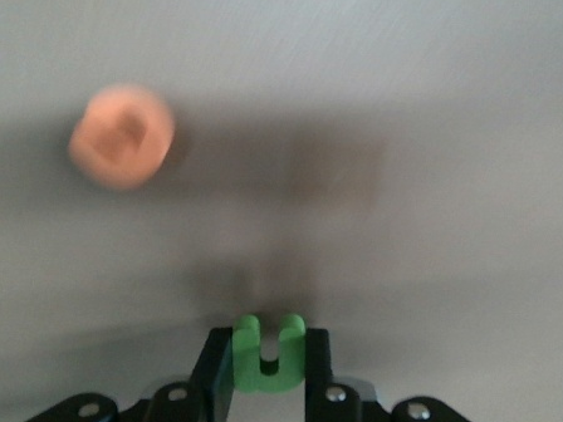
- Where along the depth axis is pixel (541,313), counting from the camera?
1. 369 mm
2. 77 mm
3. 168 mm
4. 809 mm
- 3
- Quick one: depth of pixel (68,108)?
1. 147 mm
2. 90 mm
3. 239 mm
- 1
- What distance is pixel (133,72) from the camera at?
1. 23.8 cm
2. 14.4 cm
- 2
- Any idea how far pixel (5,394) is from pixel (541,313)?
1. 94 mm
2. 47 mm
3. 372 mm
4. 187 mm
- 4
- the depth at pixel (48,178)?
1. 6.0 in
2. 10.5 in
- 1
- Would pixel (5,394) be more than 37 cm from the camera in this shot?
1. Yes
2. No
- 2
